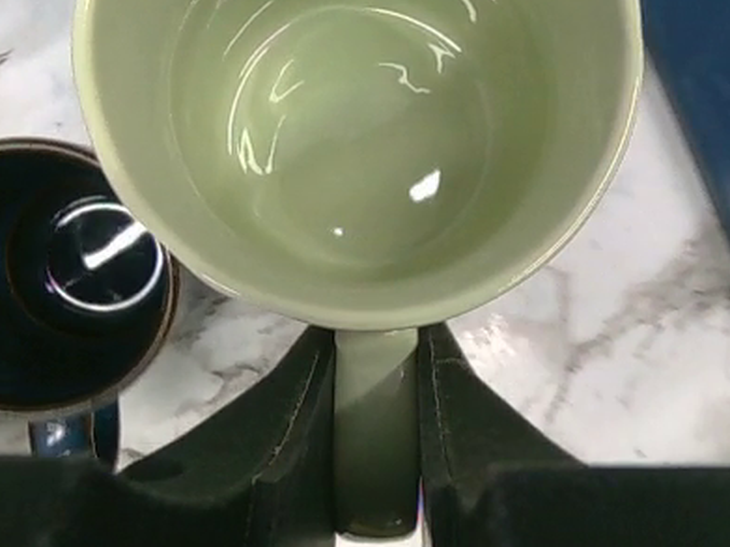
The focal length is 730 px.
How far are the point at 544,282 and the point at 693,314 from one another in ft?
0.202

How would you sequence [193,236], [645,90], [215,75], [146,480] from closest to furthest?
[146,480]
[193,236]
[215,75]
[645,90]

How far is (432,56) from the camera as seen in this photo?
157mm

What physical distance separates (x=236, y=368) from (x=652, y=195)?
162 millimetres

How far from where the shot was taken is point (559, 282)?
0.862 feet

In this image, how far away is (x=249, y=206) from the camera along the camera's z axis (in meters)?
0.153

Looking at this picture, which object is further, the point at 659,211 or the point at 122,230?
the point at 659,211

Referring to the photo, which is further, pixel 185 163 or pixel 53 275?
pixel 53 275

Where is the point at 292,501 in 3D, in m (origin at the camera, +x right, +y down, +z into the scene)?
(-0.008, 0.026, 0.084)

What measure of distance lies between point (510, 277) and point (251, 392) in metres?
0.045

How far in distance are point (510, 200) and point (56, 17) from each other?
16.8cm

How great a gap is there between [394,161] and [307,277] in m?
0.036

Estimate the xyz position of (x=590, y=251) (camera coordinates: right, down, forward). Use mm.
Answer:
(83, -8, 263)

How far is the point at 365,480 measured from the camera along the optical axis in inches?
4.97

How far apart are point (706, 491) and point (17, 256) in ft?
0.730

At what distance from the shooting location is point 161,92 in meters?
0.132

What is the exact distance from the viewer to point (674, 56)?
0.256m

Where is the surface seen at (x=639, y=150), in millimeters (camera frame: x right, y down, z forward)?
(101, -45, 260)

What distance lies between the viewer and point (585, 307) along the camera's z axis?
26.5 cm

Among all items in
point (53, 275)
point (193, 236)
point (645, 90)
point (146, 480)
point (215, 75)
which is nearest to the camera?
point (146, 480)

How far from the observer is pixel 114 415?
19.9cm

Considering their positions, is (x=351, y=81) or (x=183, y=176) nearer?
(x=183, y=176)

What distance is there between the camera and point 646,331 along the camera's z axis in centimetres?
26.9
